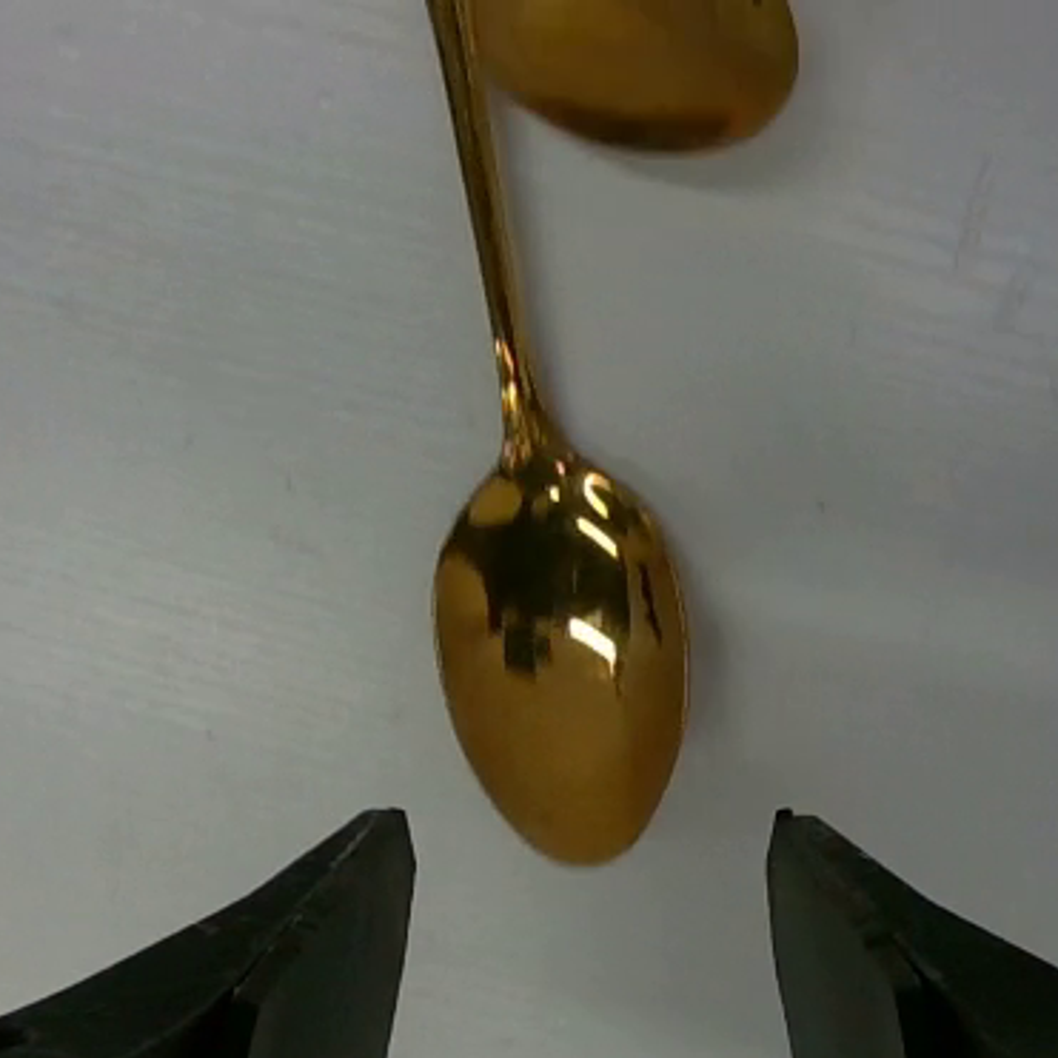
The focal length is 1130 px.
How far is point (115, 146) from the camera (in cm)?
17.1
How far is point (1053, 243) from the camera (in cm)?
16.6
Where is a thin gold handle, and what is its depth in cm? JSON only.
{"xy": [520, 397], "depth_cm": 17.9}
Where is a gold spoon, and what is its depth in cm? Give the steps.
Location: (634, 72)
Endpoints: (491, 75), (794, 75)
Span in the image = 794 - 491 = 303 px
True span ≈ 4.2 cm
Distance = focal length * true span / span in the image = 1130 * 4.2 / 303 = 15.7 cm
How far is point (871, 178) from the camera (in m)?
0.165
